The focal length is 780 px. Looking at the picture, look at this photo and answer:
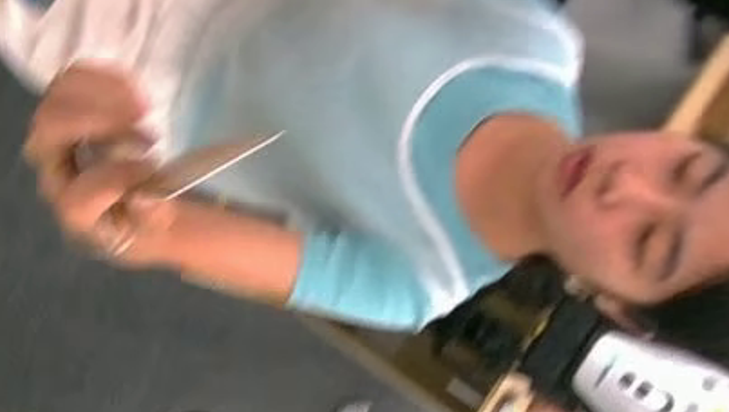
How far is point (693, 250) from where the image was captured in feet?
1.961

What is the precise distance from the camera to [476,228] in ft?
2.472

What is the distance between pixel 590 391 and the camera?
183.2 cm

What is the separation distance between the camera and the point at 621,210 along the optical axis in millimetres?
614

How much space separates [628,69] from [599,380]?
1.323m

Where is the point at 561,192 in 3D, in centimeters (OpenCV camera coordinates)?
(15.8, -1.0, 64.5)

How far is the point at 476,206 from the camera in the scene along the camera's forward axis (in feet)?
2.442

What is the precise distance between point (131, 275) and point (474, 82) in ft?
4.632

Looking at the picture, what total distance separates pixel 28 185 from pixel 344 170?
1.043 meters

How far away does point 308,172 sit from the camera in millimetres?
808

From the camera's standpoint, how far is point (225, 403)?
103.82 inches

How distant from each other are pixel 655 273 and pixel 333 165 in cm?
32.4

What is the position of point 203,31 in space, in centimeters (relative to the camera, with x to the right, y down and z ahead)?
(-19.2, -20.6, 93.1)

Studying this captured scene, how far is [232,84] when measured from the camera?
0.883m
